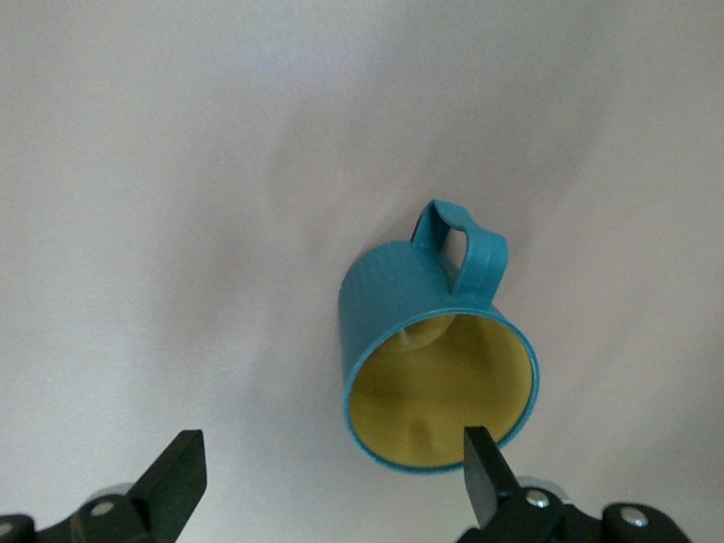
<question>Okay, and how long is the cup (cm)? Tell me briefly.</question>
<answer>Around 11.1 centimeters long.</answer>
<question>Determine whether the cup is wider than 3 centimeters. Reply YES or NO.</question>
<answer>YES</answer>
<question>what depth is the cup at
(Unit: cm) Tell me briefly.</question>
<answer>Estimated at 23.8 centimeters.</answer>
